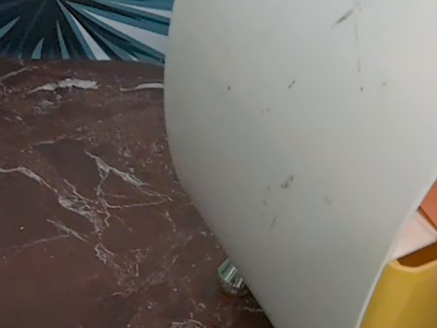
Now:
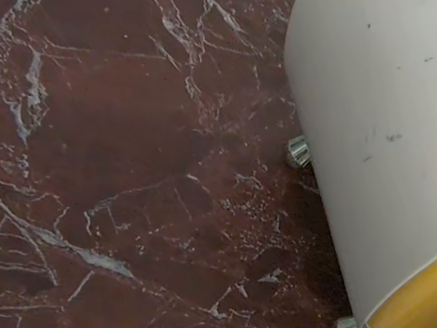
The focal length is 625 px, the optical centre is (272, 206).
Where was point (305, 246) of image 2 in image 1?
out of view
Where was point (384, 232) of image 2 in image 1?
[315, 291]
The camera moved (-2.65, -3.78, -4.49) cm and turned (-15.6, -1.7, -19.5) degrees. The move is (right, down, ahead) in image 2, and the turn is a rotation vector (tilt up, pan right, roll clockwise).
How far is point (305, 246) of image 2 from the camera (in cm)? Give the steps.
Same point in image 1: out of view, so can't triangulate
Estimated depth ≈ 42.0 cm
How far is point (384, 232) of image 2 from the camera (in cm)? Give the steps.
Same point in image 1: (315, 291)
Lens distortion: small, but non-square pixels can throw off triangulation
Estimated depth ≈ 27.0 cm
